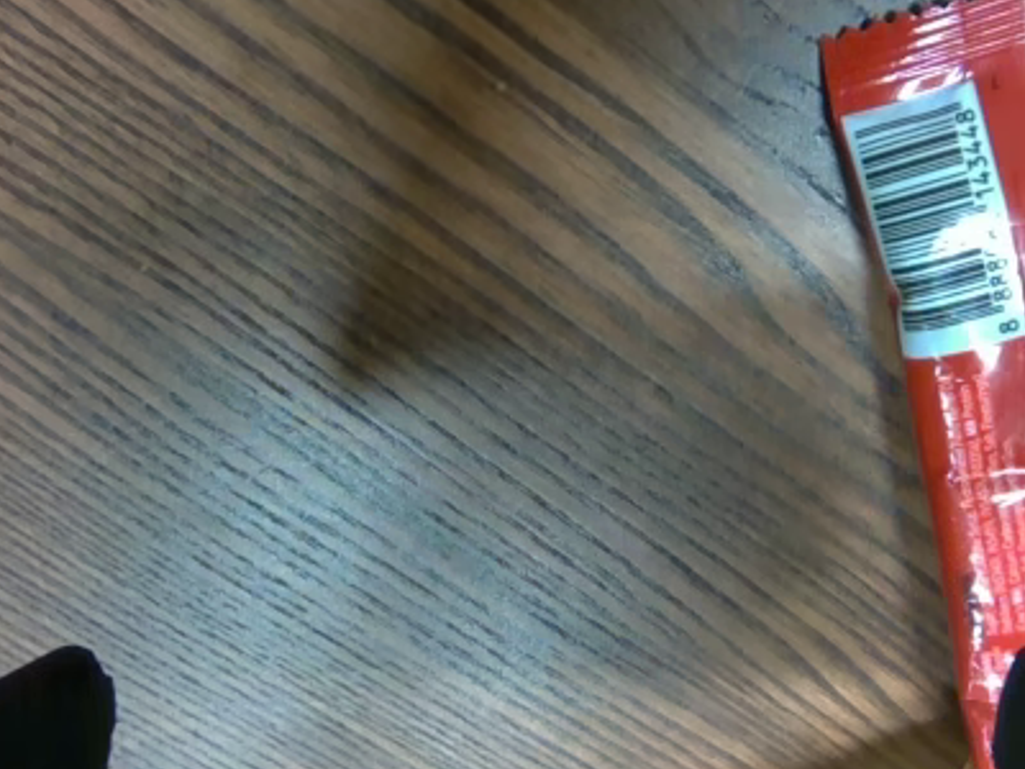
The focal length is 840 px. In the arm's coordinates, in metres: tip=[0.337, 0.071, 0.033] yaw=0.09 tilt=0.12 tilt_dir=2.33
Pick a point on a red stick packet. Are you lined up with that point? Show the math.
Red stick packet: at (980, 85)
Where the gripper would land: (556, 523)
Gap right in the picture ≈ 0.051 m
Gap up in the picture ≈ 0.068 m
Picture right, in the arm's axes = (cos(yaw), sin(yaw)) = (cos(0.09), sin(0.09)) = (0.996, 0.090)
Picture up, in the arm's axes = (-sin(yaw), cos(yaw)) = (-0.090, 0.996)
Move = gap right · picture right + gap up · picture up = 0.051 · (0.996, 0.090) + 0.068 · (-0.090, 0.996) = (0.045, 0.072) m
Goal = tip + move = (0.337, 0.071) + (0.045, 0.072) = (0.382, 0.143) m
Length of the move = √(0.045² + 0.072²) = 0.085 m
Lined up (within 0.02 m)? 0.085 ≥ 0.02, so no
